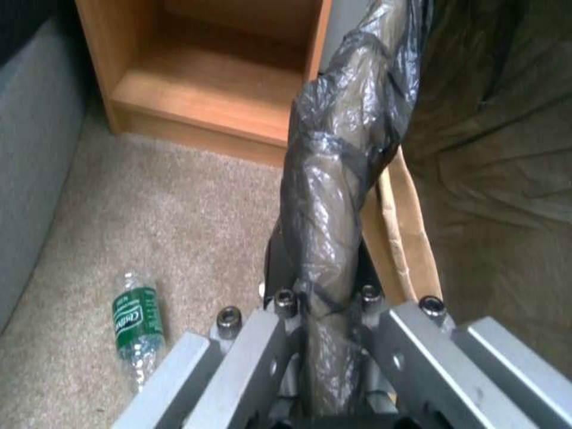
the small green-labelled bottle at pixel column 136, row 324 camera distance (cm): 41
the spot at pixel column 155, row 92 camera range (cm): 62
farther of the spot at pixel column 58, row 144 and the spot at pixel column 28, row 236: spot at pixel column 58, row 144
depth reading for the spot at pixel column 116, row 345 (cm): 40
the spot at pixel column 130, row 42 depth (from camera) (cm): 63
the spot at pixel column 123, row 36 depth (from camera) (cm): 61
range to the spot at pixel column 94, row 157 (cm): 60
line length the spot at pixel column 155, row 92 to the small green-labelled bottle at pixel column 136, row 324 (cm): 38
